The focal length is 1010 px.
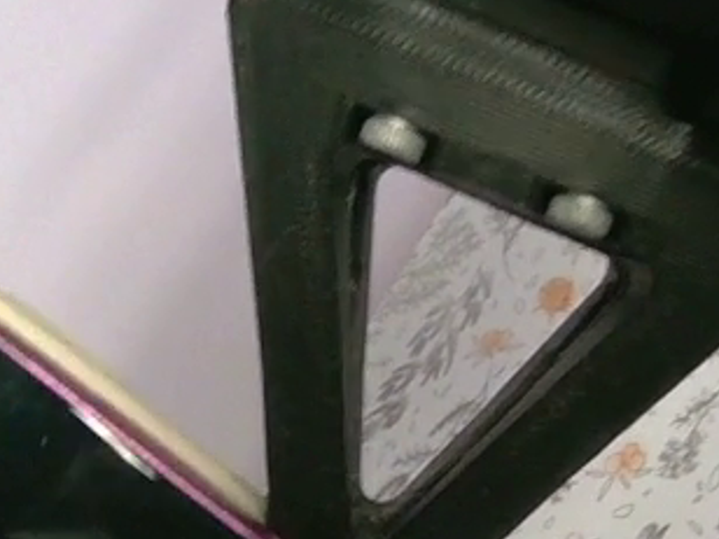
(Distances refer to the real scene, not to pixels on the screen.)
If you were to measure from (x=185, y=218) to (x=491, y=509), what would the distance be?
0.393 meters

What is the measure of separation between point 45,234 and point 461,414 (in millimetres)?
201

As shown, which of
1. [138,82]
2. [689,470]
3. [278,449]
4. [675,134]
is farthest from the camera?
[138,82]

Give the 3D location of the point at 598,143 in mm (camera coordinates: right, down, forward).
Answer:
(24, -12, 99)

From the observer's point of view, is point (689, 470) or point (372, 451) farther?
point (372, 451)

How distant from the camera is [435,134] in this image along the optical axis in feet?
0.347

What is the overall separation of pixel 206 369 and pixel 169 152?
0.350 feet

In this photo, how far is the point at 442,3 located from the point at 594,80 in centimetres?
1.6

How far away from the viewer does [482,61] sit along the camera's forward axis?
0.100m

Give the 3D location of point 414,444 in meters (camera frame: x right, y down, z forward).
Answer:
(0.027, 0.084, 0.480)

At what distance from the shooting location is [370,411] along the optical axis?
0.513 metres

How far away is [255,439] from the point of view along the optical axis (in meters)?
0.535

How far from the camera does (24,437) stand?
0.120m

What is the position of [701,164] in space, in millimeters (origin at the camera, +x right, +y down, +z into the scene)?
(33, -10, 97)

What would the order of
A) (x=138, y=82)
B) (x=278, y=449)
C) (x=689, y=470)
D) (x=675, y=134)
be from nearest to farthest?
(x=675, y=134), (x=278, y=449), (x=689, y=470), (x=138, y=82)

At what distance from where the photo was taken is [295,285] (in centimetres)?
11.3

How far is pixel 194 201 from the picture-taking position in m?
0.496

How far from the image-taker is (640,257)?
102 mm

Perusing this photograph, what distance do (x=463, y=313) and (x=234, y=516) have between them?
397 millimetres

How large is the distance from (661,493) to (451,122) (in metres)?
0.313

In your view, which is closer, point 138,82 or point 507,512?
point 507,512

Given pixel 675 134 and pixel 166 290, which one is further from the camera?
pixel 166 290

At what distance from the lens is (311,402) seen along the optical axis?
11.8 centimetres
